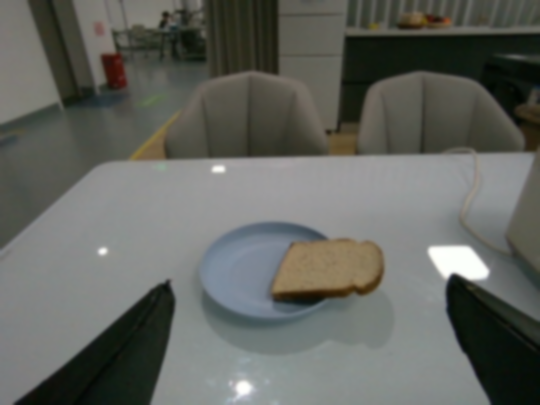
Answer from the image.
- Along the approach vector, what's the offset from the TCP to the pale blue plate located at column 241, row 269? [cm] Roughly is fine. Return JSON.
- {"value_cm": 30}
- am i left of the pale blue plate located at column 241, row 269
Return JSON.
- {"value": false}
